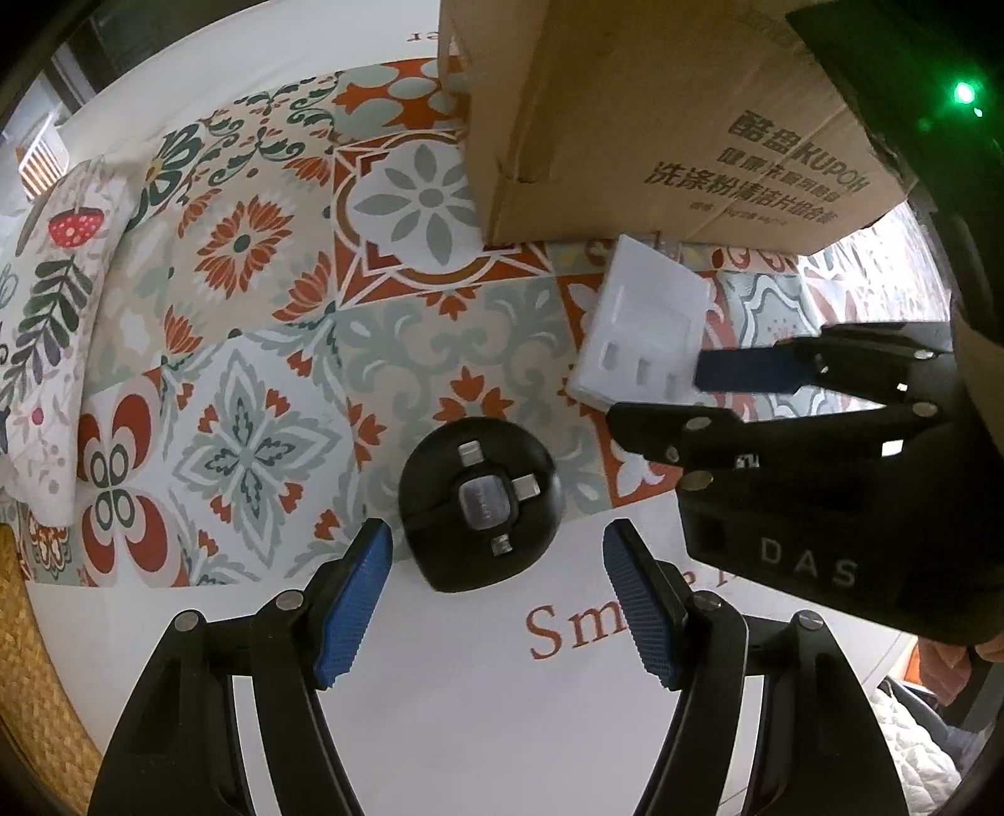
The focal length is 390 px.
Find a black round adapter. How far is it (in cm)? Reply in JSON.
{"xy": [479, 506], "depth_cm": 11.4}
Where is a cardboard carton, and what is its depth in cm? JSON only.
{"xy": [659, 112], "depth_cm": 7.4}
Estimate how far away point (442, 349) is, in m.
0.14
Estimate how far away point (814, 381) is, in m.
0.10
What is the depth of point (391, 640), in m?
0.13
